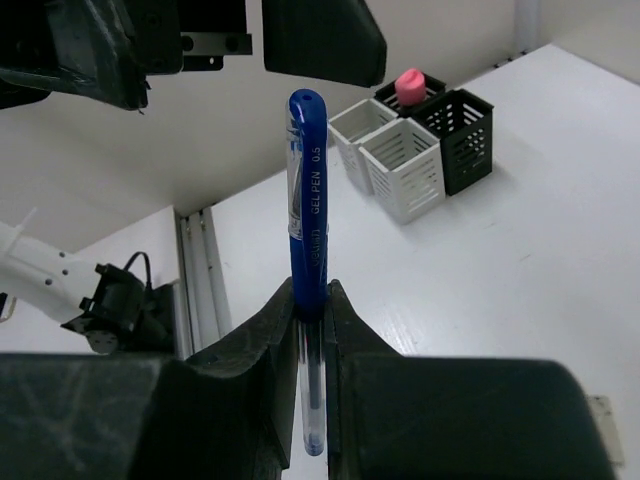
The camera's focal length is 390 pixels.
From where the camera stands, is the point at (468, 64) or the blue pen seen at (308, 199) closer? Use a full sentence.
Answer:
Between the point at (468, 64) and the blue pen seen at (308, 199), the one closer to the camera is the blue pen seen at (308, 199).
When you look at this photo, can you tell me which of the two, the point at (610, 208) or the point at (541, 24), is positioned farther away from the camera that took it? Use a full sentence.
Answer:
Comparing how far the point at (610, 208) and the point at (541, 24) are from the camera, the farther is the point at (541, 24).
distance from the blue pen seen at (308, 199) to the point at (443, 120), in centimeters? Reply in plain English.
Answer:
Straight-line distance, the blue pen seen at (308, 199) to the point at (443, 120): 53.4 cm.
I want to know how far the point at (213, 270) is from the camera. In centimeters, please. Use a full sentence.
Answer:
The distance from the camera to the point at (213, 270) is 62.6 cm.
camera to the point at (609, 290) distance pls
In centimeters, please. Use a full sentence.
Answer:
The image puts the point at (609, 290) at a depth of 41.9 cm.
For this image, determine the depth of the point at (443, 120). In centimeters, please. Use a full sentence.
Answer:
The depth of the point at (443, 120) is 57.5 cm.
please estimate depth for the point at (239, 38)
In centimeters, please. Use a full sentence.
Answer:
The camera sees the point at (239, 38) at a depth of 17.3 cm.
